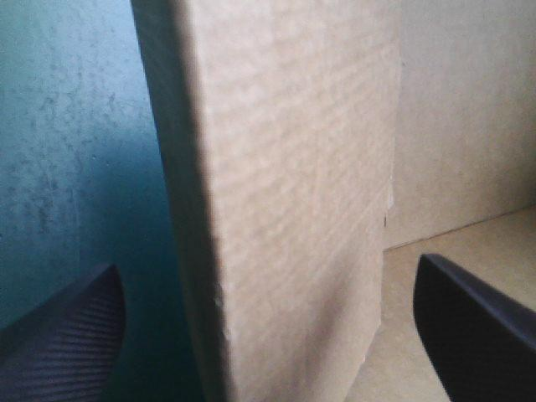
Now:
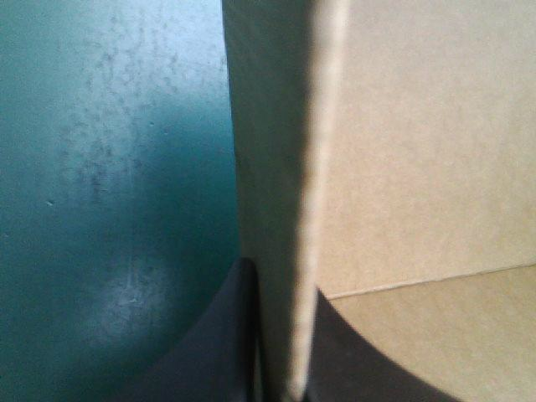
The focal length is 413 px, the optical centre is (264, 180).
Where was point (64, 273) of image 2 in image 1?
[15, 301]
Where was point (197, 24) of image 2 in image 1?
[131, 67]
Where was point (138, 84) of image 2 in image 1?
[79, 122]
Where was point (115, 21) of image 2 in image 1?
[54, 68]
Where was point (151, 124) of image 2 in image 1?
[93, 157]
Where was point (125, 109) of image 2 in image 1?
[68, 145]
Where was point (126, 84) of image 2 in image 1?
[67, 123]
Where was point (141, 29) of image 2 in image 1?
[80, 74]
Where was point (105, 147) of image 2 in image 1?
[50, 181]
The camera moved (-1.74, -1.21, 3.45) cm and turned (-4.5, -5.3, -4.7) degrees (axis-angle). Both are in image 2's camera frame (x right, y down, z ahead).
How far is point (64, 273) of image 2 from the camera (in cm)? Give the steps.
Same point in image 1: (15, 301)
Lens distortion: small
With the camera's turn undone = (15, 301) rotated by (4.5, 5.3, 4.7) degrees = (61, 244)
Disparity in y = 244 - 273 = -29 px
Pixels from centre = 244 - 180 = 64 px
Depth = (focal length * move down - pixels from centre * move ahead) / disparity = (413 * (-1.21) - 64 * 3.45) / (-29) = (-499.73 - 220.8) / (-29) = -720.53 / (-29) = 24.8 cm
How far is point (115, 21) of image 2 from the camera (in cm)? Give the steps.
Same point in image 1: (54, 68)
Lens distortion: small
With the camera's turn undone = (54, 68) rotated by (4.5, 5.3, 4.7) degrees = (106, 22)
Disparity in x = 106 - 115 = -9 px, too small to triangulate
Depth: about 25.9 cm
